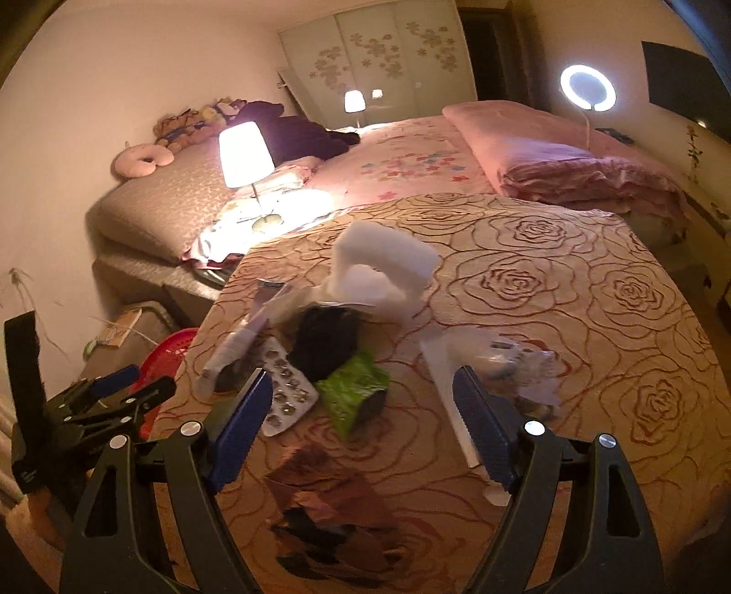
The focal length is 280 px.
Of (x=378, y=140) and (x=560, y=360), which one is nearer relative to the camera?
(x=560, y=360)

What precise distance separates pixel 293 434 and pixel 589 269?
334 mm

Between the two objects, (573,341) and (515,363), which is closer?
(515,363)

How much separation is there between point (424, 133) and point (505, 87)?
264.6 centimetres

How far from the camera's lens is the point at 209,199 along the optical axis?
104.1 cm

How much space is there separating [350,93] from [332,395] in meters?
2.467

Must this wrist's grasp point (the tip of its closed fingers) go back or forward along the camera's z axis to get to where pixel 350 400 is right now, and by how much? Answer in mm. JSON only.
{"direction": "forward", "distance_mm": 45}

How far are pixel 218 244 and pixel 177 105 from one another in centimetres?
123.7

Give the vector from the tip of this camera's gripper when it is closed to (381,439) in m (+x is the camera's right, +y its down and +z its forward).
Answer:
(0.011, 0.059, 0.047)

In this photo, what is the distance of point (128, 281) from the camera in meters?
0.814

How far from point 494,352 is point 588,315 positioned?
0.157 metres

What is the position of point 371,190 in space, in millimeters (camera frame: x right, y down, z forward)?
(26, -359, 875)

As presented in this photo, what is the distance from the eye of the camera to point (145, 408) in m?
0.145

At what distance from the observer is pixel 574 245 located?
268 mm

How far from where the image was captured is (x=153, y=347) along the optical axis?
776mm

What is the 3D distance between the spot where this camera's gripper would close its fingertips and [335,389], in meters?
0.069

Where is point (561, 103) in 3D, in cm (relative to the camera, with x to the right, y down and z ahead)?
(216.0, -215.5, 190.9)

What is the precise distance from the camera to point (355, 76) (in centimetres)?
264.7

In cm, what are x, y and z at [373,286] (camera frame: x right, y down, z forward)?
(0.9, -1.1, 23.5)

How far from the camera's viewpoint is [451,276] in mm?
277

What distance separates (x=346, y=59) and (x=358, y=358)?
3.747 metres

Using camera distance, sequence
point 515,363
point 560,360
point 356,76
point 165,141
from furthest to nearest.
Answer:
point 356,76
point 165,141
point 560,360
point 515,363

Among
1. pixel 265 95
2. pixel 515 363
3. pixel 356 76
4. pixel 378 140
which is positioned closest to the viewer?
pixel 515 363

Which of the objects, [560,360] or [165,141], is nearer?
[560,360]

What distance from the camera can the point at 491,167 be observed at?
2.229 ft

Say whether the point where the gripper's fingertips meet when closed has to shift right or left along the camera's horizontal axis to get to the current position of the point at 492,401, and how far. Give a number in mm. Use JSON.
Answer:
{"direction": "right", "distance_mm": 43}

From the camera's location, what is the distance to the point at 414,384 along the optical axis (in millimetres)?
202
